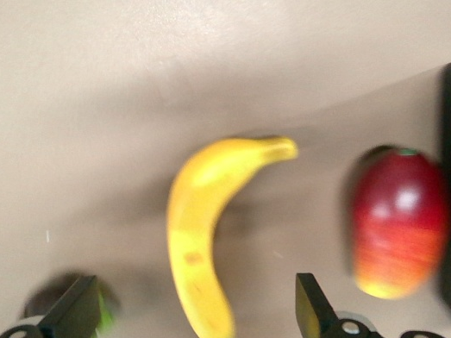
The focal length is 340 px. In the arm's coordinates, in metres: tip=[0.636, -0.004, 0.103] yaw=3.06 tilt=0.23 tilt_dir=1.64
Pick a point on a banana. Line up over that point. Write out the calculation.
Banana: at (201, 239)
Where the gripper would land: (201, 211)
Gap right in the picture ~ 0.000 m
Gap up in the picture ~ -0.022 m
Picture right, in the arm's axes = (cos(yaw), sin(yaw)) = (cos(3.06), sin(3.06)) = (-0.997, 0.082)
Picture up, in the arm's axes = (-sin(yaw), cos(yaw)) = (-0.082, -0.997)
Move = gap right * picture right + gap up * picture up = 0.000 * (-0.997, 0.082) + (-0.022) * (-0.082, -0.997) = (0.002, 0.022) m
Target = tip + move = (0.636, -0.004) + (0.002, 0.022) = (0.638, 0.018) m
Distance to move = sqrt(0.002**2 + 0.022**2) = 0.022 m
Lined up before moving (within 0.02 m)? 0.022 >= 0.02, so no
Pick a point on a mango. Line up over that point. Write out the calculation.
Mango: at (398, 222)
Where the gripper would land: (201, 211)
Gap right in the picture ~ 0.134 m
Gap up in the picture ~ -0.005 m
Picture right, in the arm's axes = (cos(yaw), sin(yaw)) = (cos(3.06), sin(3.06)) = (-0.997, 0.082)
Picture up, in the arm's axes = (-sin(yaw), cos(yaw)) = (-0.082, -0.997)
Move = gap right * picture right + gap up * picture up = 0.134 * (-0.997, 0.082) + (-0.005) * (-0.082, -0.997) = (-0.133, 0.016) m
Target = tip + move = (0.636, -0.004) + (-0.133, 0.016) = (0.503, 0.012) m
Distance to move = sqrt((-0.133)**2 + 0.016**2) = 0.134 m
Lined up before moving (within 0.02 m)? 0.134 >= 0.02, so no
